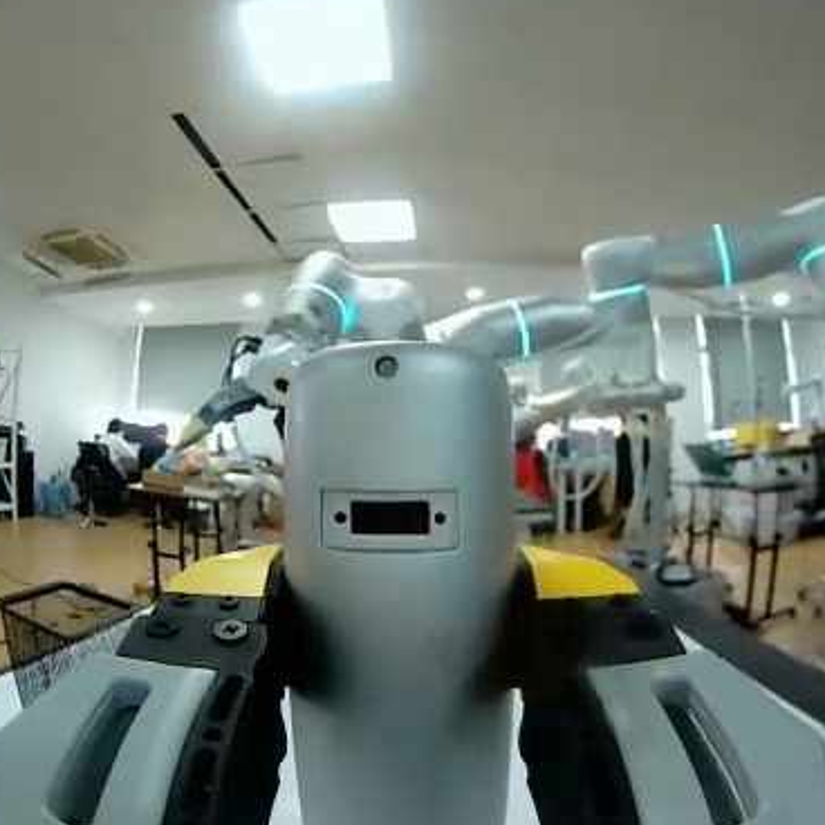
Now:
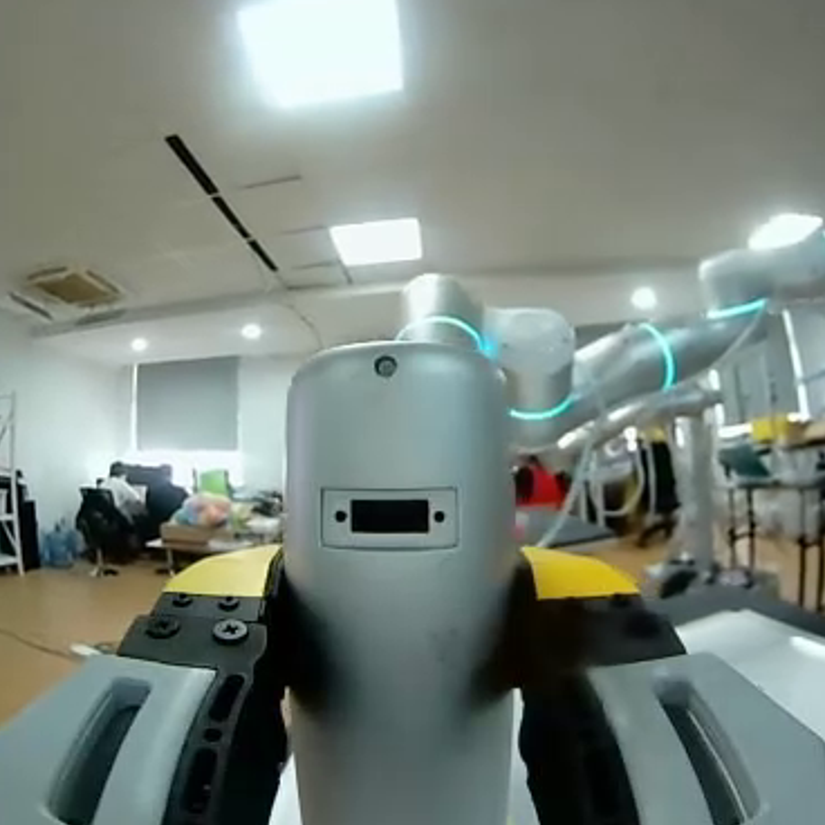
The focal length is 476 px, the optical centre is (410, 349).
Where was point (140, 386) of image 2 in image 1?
[143, 347]
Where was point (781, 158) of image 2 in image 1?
[775, 165]
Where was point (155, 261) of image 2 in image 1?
[162, 228]
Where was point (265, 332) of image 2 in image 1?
[265, 302]
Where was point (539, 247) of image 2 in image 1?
[531, 237]
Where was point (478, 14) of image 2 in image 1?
[463, 12]
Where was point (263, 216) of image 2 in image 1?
[263, 191]
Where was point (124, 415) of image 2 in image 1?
[126, 374]
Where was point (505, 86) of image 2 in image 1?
[491, 80]
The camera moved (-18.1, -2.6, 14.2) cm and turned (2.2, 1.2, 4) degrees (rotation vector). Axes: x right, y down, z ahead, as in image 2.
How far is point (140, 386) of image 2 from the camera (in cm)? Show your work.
Same point in image 1: (143, 347)
Lens distortion: too large to triangulate
Estimated depth ≈ 521.9 cm
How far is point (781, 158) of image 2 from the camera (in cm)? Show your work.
Same point in image 1: (775, 165)
Lens distortion: too large to triangulate
Estimated depth ≈ 232.8 cm
